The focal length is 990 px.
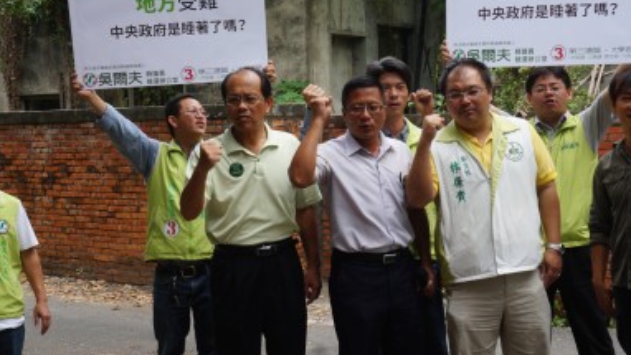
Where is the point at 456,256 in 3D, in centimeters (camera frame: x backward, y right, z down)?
(-475, 68, 38)

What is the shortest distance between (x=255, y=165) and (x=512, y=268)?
1318mm

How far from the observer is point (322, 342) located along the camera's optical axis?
26.6 ft

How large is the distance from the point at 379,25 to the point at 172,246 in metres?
9.51

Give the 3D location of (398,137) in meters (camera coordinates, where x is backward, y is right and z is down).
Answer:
(-5.36, 0.45, -0.21)

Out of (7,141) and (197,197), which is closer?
(197,197)

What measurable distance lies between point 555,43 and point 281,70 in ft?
24.2

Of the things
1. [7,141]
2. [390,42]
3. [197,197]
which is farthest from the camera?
[390,42]

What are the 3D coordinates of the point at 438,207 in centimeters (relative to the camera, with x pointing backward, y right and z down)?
(-486, 60, 15)

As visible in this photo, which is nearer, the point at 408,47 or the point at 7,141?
the point at 7,141

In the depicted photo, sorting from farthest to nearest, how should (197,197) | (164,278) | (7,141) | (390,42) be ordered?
(390,42) > (7,141) > (164,278) > (197,197)

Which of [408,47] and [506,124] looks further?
[408,47]

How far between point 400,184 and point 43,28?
10.6m

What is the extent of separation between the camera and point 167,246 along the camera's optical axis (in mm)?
5499

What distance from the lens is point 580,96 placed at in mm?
9016

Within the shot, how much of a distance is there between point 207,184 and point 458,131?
125 centimetres

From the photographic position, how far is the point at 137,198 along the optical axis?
35.5 feet

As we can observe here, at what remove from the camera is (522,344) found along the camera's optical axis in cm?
477

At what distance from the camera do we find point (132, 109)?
10604 millimetres

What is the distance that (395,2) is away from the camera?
14.7 meters

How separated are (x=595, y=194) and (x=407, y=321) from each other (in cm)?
115

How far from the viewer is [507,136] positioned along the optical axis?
4802 millimetres

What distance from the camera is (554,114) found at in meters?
5.47
